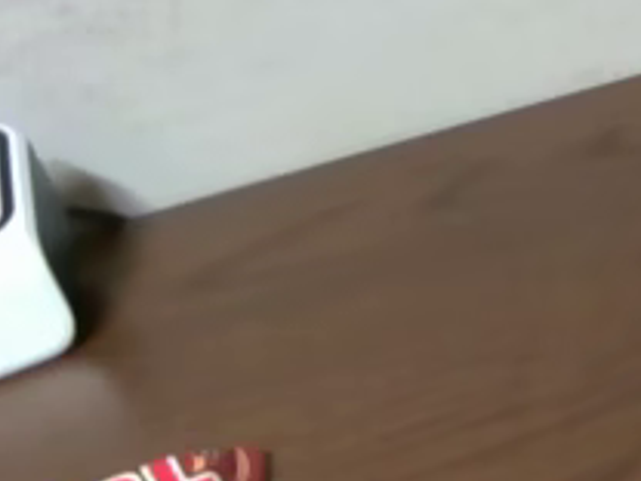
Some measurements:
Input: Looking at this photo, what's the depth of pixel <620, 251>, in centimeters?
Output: ~42.9 cm
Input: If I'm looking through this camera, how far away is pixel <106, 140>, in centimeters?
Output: ~62.7 cm
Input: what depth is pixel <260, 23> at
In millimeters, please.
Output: ~588 mm
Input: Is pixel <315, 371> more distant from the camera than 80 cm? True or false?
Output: false
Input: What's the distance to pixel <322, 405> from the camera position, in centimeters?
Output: ~41.3 cm
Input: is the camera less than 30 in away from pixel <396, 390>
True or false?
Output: true
